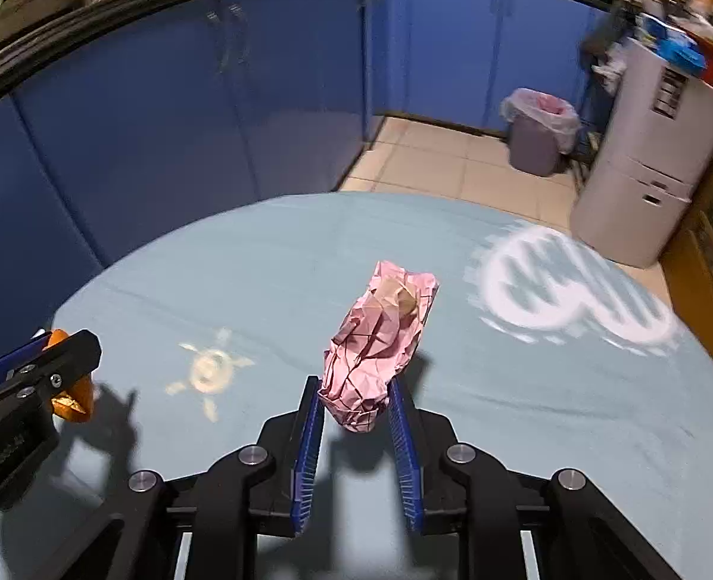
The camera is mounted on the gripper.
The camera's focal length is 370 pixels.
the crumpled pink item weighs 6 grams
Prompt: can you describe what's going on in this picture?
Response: a black gripper is holding a crumpled piece of pink paper above a light blue surface with a pale sun and a white cloud-like design on it. another gripper at the left edge has something orange. behind are blue cabinets, a tiled floor, a small bin with a plastic liner and a tall whitish container or appliance.

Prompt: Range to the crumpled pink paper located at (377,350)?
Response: 11.9 centimeters.

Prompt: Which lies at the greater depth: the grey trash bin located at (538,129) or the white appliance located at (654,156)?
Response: The grey trash bin.

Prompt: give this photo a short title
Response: gripper with crumpled pink paper

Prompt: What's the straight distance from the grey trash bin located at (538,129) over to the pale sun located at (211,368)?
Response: 141.8 centimeters.

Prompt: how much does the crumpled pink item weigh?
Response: 6 grams

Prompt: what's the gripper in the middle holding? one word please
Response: paper

